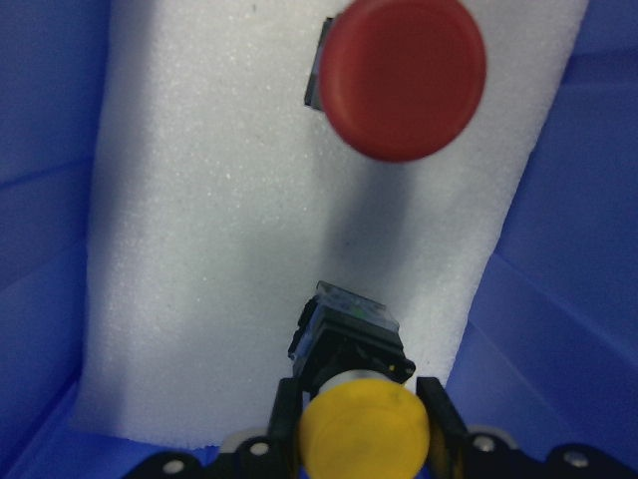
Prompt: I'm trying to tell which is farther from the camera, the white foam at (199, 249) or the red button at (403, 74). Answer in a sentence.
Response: The white foam sits farther back.

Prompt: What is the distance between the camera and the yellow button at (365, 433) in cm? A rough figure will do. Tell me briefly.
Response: Around 13 centimetres.

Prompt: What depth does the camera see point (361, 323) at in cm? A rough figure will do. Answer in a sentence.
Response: It's about 18 centimetres away.

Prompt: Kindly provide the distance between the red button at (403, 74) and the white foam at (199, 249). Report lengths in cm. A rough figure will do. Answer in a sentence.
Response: The distance is about 14 centimetres.

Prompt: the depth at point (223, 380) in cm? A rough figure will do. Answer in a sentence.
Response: That's 23 centimetres.

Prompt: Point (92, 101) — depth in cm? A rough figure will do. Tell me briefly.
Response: Roughly 18 centimetres from the viewpoint.

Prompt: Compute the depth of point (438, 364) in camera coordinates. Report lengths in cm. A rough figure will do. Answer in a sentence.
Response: I'd say 24 centimetres.

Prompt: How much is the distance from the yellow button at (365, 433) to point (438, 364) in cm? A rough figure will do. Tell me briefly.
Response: ~12 centimetres

